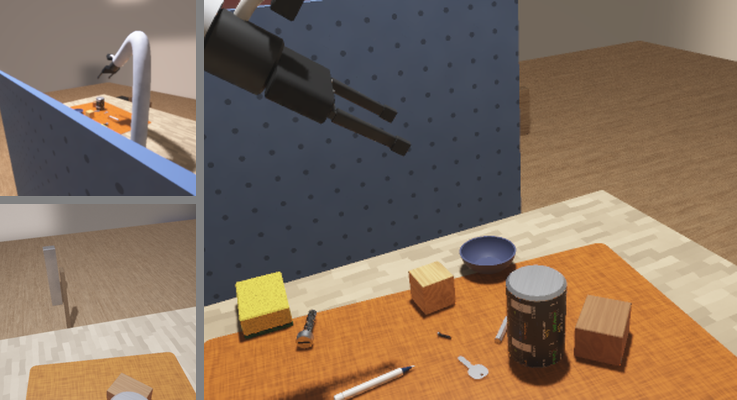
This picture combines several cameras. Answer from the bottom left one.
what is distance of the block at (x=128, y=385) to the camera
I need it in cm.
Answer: 47.4cm
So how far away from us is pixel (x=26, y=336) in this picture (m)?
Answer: 0.692m
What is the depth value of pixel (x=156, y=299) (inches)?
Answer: 98.6in
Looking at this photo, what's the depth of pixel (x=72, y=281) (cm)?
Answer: 291.2cm
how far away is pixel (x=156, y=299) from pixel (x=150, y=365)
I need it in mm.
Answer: 1990mm
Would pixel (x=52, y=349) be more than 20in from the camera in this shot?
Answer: yes
